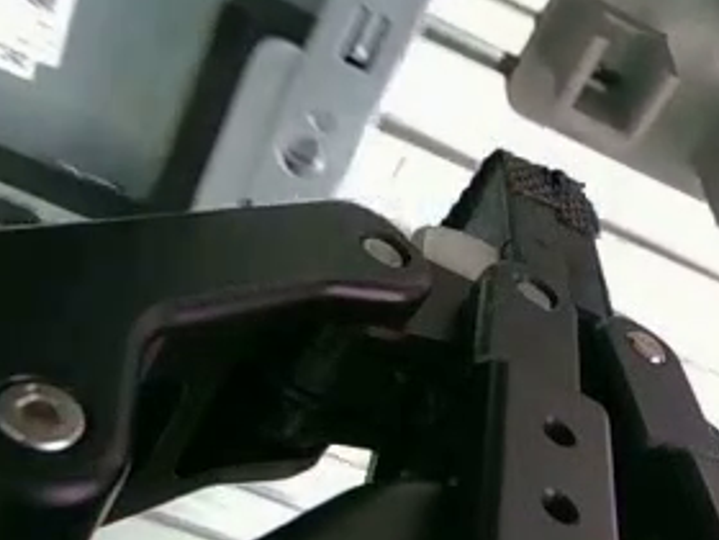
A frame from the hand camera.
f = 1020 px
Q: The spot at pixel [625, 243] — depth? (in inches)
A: Approximately 15.4 inches.
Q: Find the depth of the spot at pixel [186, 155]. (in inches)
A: The camera is 8.3 inches from the spot at pixel [186, 155].
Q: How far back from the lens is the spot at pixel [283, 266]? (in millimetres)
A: I'd say 106 millimetres.
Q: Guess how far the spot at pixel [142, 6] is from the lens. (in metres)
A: It's about 0.201 metres away.
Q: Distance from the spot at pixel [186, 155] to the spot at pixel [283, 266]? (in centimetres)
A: About 11.2 centimetres, straight-line.
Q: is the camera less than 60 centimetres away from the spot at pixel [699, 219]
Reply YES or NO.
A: YES.
